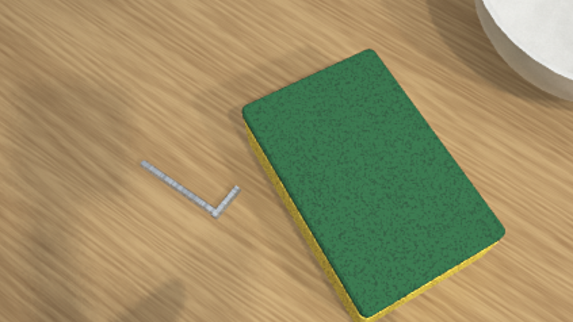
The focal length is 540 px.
From the camera's point of view, which is nearer: the hex key at pixel <191, 194> or the sponge at pixel <369, 184>?
the sponge
What's the camera's distance to the spot at <298, 214>?
roughly 8.3 in
What distance is there between the sponge at pixel <369, 184> and the hex key at pixel <191, 194>?
roughly 3.1 in
Is the spot at <489, 133> further back in the scene than the spot at <394, 135>?
yes
camera to the spot at <128, 278> distance pls
roughly 8.8 in
Distance from camera: which is greater, the spot at <552, 307> or the spot at <61, 175>?
the spot at <61, 175>
